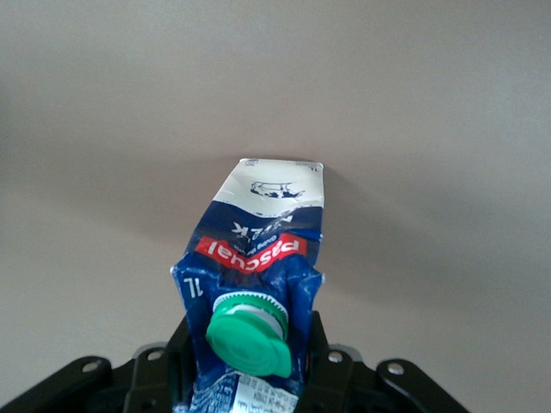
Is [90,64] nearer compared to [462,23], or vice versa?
[462,23]

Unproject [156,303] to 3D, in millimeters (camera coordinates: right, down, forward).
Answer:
(-138, 109, 378)

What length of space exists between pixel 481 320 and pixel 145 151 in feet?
1.260

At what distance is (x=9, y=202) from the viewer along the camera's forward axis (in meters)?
0.349

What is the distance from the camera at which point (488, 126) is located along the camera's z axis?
28.1 cm

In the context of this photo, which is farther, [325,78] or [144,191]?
[144,191]

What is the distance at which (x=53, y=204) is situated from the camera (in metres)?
0.345

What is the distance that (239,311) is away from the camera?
119 mm

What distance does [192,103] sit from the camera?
29.6 cm

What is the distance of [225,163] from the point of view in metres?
0.313

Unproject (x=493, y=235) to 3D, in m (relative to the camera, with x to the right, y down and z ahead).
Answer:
(0.206, 0.026, 0.314)

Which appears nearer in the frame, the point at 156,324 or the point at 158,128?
the point at 158,128

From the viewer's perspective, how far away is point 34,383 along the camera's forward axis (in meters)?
0.444

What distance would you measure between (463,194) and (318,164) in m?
0.137

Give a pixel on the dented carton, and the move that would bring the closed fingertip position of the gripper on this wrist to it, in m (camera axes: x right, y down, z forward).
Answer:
[259,249], offset (0.003, -0.041, -0.018)

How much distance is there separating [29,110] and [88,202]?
9.9cm

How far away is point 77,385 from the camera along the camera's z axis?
99 mm

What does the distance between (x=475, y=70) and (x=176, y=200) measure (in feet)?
0.942
